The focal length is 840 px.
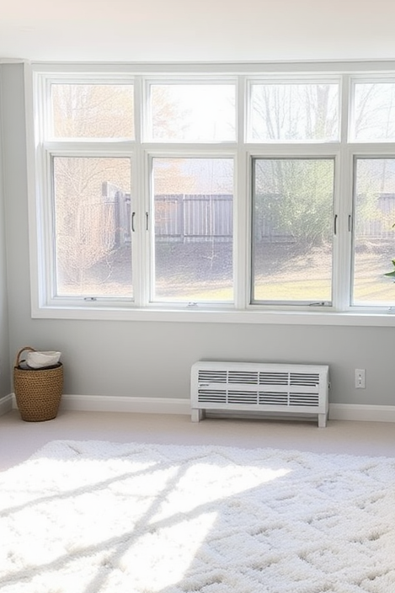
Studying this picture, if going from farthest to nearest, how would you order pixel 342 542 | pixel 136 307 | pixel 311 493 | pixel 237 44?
pixel 136 307 > pixel 237 44 > pixel 311 493 > pixel 342 542

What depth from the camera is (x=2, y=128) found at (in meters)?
6.03

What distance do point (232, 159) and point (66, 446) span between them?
2.27m

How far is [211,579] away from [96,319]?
3.05 m

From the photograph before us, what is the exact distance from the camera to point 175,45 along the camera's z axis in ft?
17.3

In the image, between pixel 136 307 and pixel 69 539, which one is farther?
pixel 136 307

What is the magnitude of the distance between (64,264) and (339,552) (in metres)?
3.41

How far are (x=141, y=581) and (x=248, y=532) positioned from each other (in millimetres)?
654

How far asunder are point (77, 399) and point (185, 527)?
247cm

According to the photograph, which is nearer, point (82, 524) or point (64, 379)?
point (82, 524)

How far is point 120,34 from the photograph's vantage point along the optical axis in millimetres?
4980

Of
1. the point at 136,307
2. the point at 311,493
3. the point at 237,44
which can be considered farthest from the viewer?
the point at 136,307

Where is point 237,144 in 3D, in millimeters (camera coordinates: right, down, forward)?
(279, -1056, 5865)

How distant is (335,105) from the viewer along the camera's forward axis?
5761 mm

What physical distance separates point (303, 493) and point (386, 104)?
282 centimetres

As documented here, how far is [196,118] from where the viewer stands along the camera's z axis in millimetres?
5980

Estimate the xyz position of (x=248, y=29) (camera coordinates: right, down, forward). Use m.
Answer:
(0.29, -1.49, 4.72)

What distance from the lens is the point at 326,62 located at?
563 cm

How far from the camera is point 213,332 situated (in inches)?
235

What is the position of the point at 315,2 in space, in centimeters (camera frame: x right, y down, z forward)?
(57, -142, 407)

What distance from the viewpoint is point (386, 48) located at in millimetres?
5176

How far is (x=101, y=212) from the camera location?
6.13 metres
